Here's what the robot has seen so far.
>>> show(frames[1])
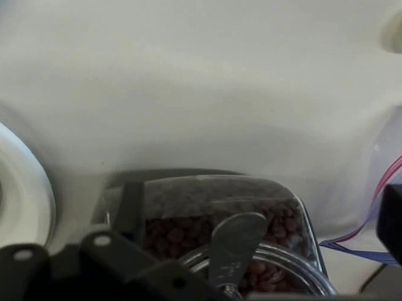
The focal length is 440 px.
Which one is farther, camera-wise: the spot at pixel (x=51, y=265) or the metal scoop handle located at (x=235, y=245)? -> the metal scoop handle located at (x=235, y=245)
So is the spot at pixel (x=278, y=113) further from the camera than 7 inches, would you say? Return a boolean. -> true
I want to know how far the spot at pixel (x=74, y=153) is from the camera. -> 11.9 inches
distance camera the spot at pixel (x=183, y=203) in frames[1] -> 10.5 inches
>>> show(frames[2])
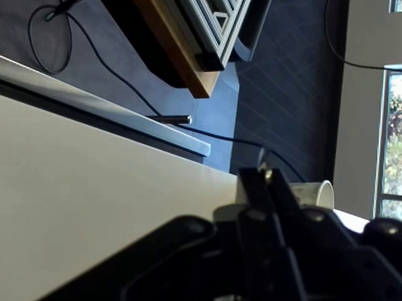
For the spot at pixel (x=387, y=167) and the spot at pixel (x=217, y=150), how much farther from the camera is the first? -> 71.3 inches
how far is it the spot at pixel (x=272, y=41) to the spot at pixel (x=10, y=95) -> 113.9 inches
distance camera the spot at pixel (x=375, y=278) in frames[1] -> 19.8 inches
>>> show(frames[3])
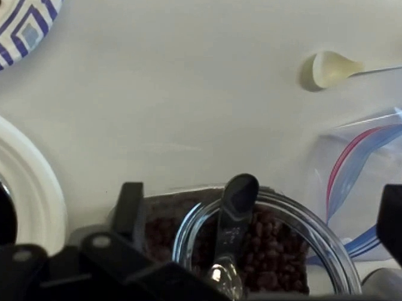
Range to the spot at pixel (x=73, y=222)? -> 14.2 inches
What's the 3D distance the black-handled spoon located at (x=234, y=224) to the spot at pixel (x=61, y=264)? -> 7.4 inches
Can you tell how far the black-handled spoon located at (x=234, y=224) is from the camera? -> 11.4 inches
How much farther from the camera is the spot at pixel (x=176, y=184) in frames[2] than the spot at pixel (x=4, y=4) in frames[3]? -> 6.7 inches
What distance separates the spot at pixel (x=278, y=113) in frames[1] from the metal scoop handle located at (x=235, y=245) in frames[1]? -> 5.1 inches
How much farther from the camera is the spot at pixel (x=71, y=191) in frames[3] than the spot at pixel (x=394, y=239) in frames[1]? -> 8.0 inches
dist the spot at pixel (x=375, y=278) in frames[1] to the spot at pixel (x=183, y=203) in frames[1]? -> 13.2 inches
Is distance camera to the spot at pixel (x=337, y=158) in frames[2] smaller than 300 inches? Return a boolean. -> true
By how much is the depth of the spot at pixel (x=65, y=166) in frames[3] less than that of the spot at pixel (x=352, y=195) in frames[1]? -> 2.1 inches
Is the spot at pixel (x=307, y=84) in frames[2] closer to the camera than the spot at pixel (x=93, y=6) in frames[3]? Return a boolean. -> false
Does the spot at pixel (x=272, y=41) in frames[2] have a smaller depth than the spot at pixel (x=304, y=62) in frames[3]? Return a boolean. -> false
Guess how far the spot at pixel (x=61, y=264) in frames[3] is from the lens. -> 4.4 inches
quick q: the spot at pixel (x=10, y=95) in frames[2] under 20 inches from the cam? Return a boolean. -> true
